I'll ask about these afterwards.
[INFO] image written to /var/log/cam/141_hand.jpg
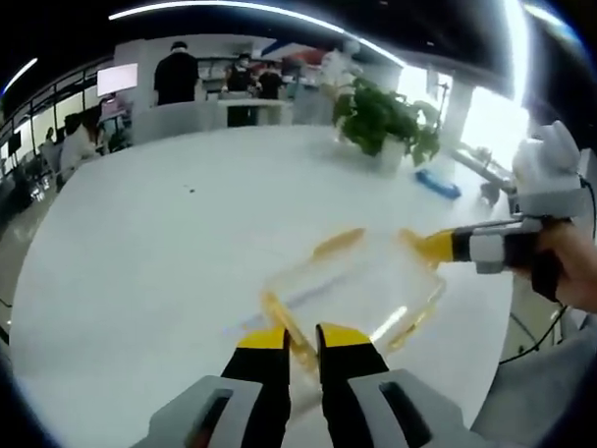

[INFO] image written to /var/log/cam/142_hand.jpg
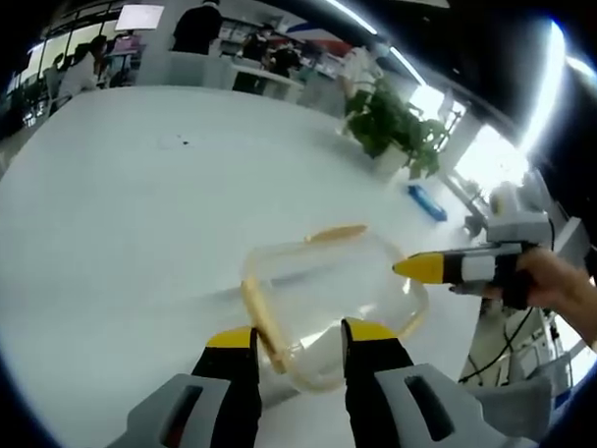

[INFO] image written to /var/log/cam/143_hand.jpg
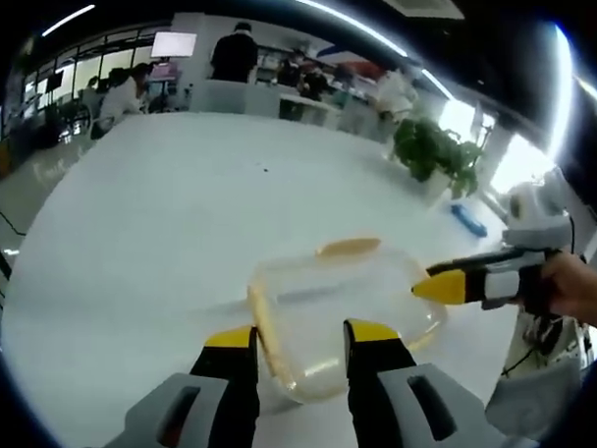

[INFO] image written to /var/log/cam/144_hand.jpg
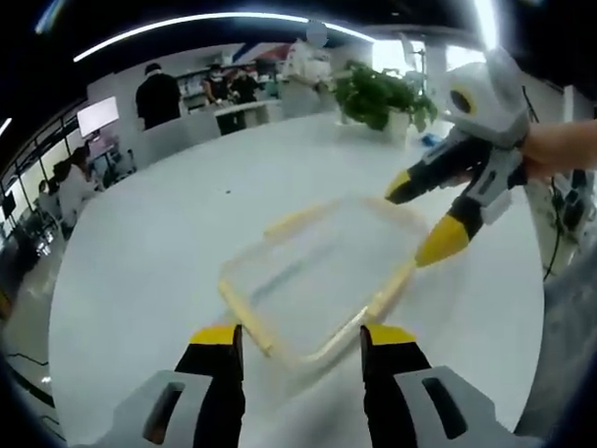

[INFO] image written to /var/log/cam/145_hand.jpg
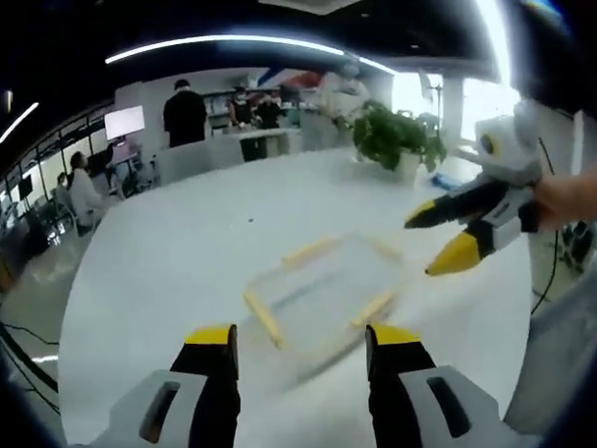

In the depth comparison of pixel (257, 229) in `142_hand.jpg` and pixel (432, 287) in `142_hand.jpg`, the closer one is pixel (257, 229) in `142_hand.jpg`.
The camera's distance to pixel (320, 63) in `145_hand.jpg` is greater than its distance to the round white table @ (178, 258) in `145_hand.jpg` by 310.8 cm.
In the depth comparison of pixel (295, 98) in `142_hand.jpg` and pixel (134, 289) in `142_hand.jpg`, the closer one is pixel (134, 289) in `142_hand.jpg`.
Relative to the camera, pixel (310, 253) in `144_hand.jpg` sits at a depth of 25.3 cm.
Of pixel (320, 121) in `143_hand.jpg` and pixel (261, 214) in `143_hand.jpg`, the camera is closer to pixel (261, 214) in `143_hand.jpg`.
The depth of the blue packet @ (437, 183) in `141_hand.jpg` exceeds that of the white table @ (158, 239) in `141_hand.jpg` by 32.4 cm.
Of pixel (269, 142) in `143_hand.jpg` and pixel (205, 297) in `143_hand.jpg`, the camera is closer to pixel (205, 297) in `143_hand.jpg`.
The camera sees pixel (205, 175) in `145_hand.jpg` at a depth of 89.3 cm.
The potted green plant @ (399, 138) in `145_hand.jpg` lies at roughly 59.3 cm from the camera.
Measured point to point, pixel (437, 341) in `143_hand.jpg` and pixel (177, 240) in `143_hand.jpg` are 35.9 cm apart.
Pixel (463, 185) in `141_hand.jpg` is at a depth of 75.9 cm.
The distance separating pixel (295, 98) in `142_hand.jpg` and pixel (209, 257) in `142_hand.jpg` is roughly 245.9 cm.
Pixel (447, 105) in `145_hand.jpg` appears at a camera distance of 297.3 cm.
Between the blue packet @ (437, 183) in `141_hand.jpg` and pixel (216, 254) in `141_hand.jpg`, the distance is 69.6 cm.
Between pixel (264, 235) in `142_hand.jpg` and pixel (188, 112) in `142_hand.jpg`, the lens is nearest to pixel (264, 235) in `142_hand.jpg`.
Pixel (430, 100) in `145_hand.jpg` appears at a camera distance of 139.5 cm.
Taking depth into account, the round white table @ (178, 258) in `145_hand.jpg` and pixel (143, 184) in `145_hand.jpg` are 323.2 cm apart.
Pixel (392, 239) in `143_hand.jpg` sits 35.7 cm from the camera.
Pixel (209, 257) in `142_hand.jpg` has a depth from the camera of 19.8 cm.
